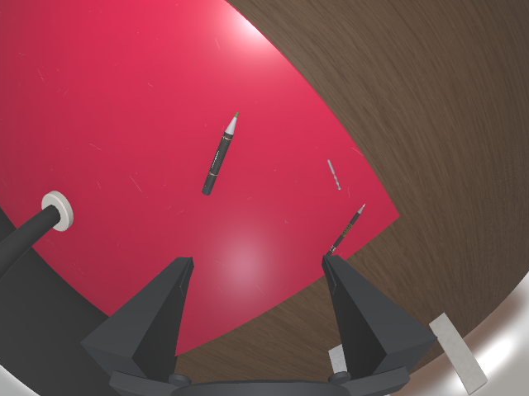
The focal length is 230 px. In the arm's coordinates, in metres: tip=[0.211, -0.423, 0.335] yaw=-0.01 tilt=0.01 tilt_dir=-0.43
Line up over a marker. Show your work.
Marker: at (219, 157)
Going straight down, the gripper lands at: (254, 151)
Error right in the image: about -0.052 m
Error up in the image: about -0.006 m
Image right, in the arm's axes = (cos(yaw), sin(yaw)) = (cos(-0.01), sin(-0.01)) = (1.000, -0.010)
Image up, in the arm's axes = (-sin(yaw), cos(yaw)) = (0.010, 1.000)
Move = error right * image right + error up * image up = -0.052 * (1.000, -0.010) + (-0.006) * (0.010, 1.000) = (-0.052, -0.005) m
New position = tip + move = (0.211, -0.423) + (-0.052, -0.005) = (0.159, -0.428) m
Distance to move = sqrt((-0.052)^2 + (-0.005)^2) = 0.052 m
Lined up before moving (within 0.02 m)? 0.052 >= 0.02, so no
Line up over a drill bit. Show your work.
Drill bit: at (333, 173)
Going straight down, the gripper lands at: (254, 151)
Error right in the image: about 0.127 m
Error up in the image: about -0.036 m
Image right, in the arm's axes = (cos(yaw), sin(yaw)) = (cos(-0.01), sin(-0.01)) = (1.000, -0.010)
Image up, in the arm's axes = (-sin(yaw), cos(yaw)) = (0.010, 1.000)
Move = error right * image right + error up * image up = 0.127 * (1.000, -0.010) + (-0.036) * (0.010, 1.000) = (0.127, -0.037) m
New position = tip + move = (0.211, -0.423) + (0.127, -0.037) = (0.338, -0.460) m
Distance to move = sqrt(0.127^2 + (-0.037)^2) = 0.132 m
Lined up before moving (within 0.02 m)? 0.132 >= 0.02, so no
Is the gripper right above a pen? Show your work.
Pen: at (345, 232)
Going straight down, the gripper lands at: (254, 151)
Error right in the image: about 0.162 m
Error up in the image: about -0.146 m
Image right, in the arm's axes = (cos(yaw), sin(yaw)) = (cos(-0.01), sin(-0.01)) = (1.000, -0.010)
Image up, in the arm's axes = (-sin(yaw), cos(yaw)) = (0.010, 1.000)
Move = error right * image right + error up * image up = 0.162 * (1.000, -0.010) + (-0.146) * (0.010, 1.000) = (0.161, -0.148) m
New position = tip + move = (0.211, -0.423) + (0.161, -0.148) = (0.372, -0.571) m
Distance to move = sqrt(0.161^2 + (-0.148)^2) = 0.219 m
Lined up (within 0.02 m)? 0.219 >= 0.02, so no
